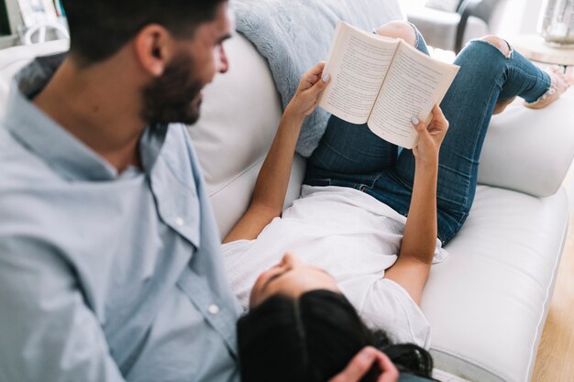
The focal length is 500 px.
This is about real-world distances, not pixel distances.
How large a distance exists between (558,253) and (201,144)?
3.38 ft

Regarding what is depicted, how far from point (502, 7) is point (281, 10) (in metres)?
2.38

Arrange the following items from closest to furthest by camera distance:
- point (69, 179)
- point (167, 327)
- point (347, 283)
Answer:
point (69, 179) < point (167, 327) < point (347, 283)

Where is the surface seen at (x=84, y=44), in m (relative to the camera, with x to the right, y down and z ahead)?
(-0.26, -0.19, 0.64)

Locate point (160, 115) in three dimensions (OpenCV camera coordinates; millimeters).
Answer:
(-178, -106, 708)

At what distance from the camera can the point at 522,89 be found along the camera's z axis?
1.44 m

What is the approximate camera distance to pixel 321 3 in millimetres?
1499

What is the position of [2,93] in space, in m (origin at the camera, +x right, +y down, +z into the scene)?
(-0.50, -0.17, 0.88)

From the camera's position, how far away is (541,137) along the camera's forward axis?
4.89ft

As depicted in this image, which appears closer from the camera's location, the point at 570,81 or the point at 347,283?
the point at 347,283

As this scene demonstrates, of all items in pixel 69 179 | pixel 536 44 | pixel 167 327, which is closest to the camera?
pixel 69 179

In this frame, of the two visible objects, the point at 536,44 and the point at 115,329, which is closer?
the point at 115,329

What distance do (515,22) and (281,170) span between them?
3.17 metres

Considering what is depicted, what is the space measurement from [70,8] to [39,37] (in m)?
1.58

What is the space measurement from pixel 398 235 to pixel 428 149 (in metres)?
0.23

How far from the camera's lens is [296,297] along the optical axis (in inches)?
30.0

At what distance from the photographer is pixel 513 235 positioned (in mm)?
1344

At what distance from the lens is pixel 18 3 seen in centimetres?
198

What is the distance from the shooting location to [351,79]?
1.18 m

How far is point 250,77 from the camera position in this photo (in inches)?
48.0

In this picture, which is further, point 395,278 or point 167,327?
point 395,278

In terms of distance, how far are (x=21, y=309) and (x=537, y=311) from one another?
106 cm

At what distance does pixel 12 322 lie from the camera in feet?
2.01
